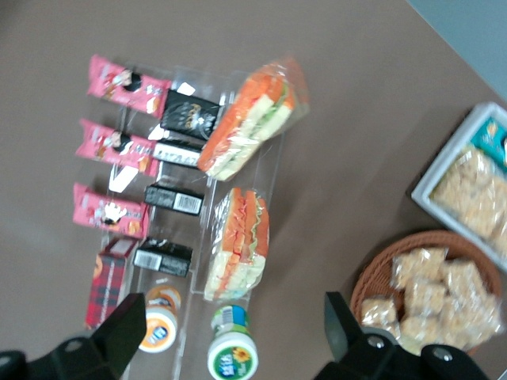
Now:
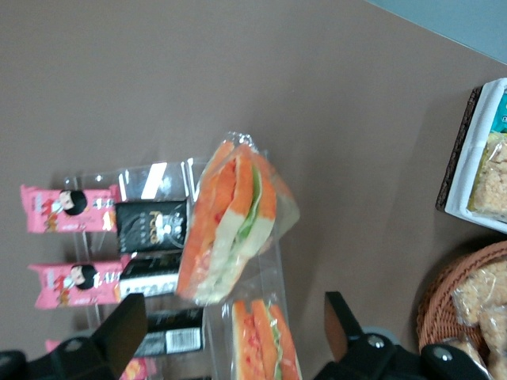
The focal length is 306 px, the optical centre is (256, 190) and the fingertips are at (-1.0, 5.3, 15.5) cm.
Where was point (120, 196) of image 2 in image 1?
[169, 88]
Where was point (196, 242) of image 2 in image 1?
[229, 120]
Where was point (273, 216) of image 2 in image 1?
[291, 108]
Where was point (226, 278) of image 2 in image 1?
[240, 156]
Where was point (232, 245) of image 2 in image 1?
[255, 126]
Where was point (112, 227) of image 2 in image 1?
[154, 111]
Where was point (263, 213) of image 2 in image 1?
[286, 104]
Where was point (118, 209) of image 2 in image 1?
[169, 93]
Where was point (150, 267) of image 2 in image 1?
[180, 143]
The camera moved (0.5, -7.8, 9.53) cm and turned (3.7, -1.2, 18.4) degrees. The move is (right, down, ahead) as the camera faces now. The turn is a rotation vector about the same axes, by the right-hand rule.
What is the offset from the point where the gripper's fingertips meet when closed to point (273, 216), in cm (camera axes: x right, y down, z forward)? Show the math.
Same point in image 1: (291, 108)
Lens distortion: small
Without the rotation = (291, 108) rotated by (-3.7, 1.2, -18.4) degrees = (273, 121)
Shift in y = 121 - 216 = -95 px
Pixels from centre = 121 - 190 = -69 px
Depth = (focal length * move down - pixels from centre * move ahead) / shift = (306 * (-7.8) - (-69) * 9.53) / (-95) = (-2386.8 - (-657.57)) / (-95) = -1729.23 / (-95) = 18.2 cm
Right of the camera = (x - centre x) * depth / focal length = (273 - 256) * 18.2 / 306 = 1.0 cm
Down from the camera = (y - centre y) * depth / focal length = (216 - 190) * 18.2 / 306 = 1.5 cm
Offset = (right, down, depth) - fingertips = (1.0, 1.5, 18.2) - (-1.0, 5.3, 15.5) = (2.0, -3.8, 2.7) cm
Between the fingers? no
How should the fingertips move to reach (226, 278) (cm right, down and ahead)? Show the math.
Same point in image 1: (240, 156)
Lens distortion: small
Without the rotation = (240, 156) rotated by (-3.7, 1.2, -18.4) degrees = (240, 181)
Shift in y = 181 - 278 = -97 px
Pixels from centre = 181 - 190 = -9 px
Depth = (focal length * move down - pixels from centre * move ahead) / shift = (306 * (-7.8) - (-9) * 9.53) / (-97) = (-2386.8 - (-85.77)) / (-97) = -2301.03 / (-97) = 23.7 cm
Right of the camera = (x - centre x) * depth / focal length = (226 - 256) * 23.7 / 306 = -2.3 cm
Down from the camera = (y - centre y) * depth / focal length = (278 - 190) * 23.7 / 306 = 6.8 cm
Offset = (right, down, depth) - fingertips = (-2.3, 6.8, 23.7) - (-1.0, 5.3, 15.5) = (-1.3, 1.5, 8.2) cm
Between the fingers? no
